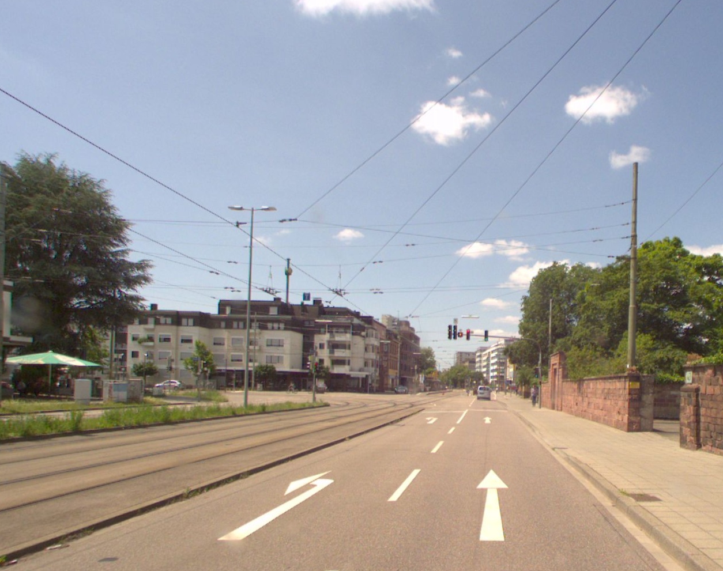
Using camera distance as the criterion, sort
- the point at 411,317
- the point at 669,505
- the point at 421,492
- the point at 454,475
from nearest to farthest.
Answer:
the point at 669,505
the point at 421,492
the point at 454,475
the point at 411,317

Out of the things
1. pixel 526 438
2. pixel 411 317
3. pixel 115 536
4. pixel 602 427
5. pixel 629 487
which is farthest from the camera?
pixel 411 317

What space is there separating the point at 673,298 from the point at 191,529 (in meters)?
40.4

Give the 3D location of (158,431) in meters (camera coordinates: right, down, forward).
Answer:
(-6.10, 4.59, 18.65)

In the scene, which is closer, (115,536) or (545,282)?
(115,536)

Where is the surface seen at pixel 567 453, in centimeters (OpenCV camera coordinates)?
(460, 365, 1154)

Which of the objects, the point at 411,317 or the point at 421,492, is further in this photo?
the point at 411,317

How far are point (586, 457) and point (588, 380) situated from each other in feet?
49.9

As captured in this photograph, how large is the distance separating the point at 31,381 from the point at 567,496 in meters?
47.3

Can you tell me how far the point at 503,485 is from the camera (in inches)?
319

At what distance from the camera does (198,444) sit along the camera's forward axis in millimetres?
15087

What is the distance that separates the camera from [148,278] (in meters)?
56.0

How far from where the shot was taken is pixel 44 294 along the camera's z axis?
47.2m

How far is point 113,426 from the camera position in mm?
18379

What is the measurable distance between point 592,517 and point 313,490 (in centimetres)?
439

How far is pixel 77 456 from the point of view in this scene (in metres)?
12.6

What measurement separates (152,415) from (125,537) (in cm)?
1525

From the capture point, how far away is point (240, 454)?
12835 millimetres

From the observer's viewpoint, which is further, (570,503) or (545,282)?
(545,282)

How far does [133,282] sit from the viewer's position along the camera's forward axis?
2081 inches

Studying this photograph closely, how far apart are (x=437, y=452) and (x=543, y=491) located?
578cm

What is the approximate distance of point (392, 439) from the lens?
17.2m

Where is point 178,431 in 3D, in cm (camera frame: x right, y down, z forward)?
(-562, 465, 1887)
